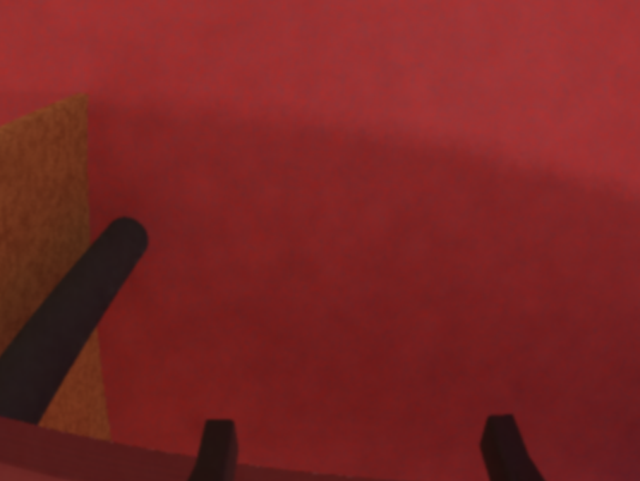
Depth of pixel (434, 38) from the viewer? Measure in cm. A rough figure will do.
82 cm
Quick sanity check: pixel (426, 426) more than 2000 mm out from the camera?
No
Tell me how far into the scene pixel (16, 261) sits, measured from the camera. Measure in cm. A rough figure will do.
67 cm
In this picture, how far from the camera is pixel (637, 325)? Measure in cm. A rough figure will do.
105 cm
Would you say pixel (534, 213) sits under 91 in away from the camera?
Yes
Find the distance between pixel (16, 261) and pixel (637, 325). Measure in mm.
1261 mm
